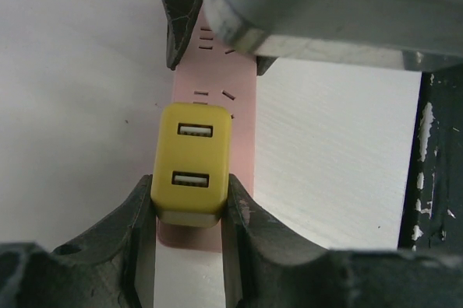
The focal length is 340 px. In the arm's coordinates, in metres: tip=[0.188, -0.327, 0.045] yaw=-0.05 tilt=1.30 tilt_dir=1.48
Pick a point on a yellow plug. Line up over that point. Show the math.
Yellow plug: pixel (191, 167)
Going straight down, the gripper lands at: (191, 181)
Error right in the picture ≈ -0.004 m
Error up in the picture ≈ -0.006 m (as if seen from straight overhead; perspective puts the point's pixel above the landing spot)
Picture right, in the arm's axes = (cos(yaw), sin(yaw)) = (cos(-0.05), sin(-0.05)) = (0.999, -0.050)
Picture up, in the arm's axes = (-sin(yaw), cos(yaw)) = (0.050, 0.999)
Move = error right * picture right + error up * picture up = -0.004 * (0.999, -0.050) + (-0.006) * (0.050, 0.999) = (-0.004, -0.006) m
Target = tip + move = (0.188, -0.327) + (-0.004, -0.006) = (0.184, -0.333) m
Distance to move = sqrt((-0.004)^2 + (-0.006)^2) = 0.007 m
Lined up to begin with (within 0.02 m)? 0.007 < 0.02, so yes
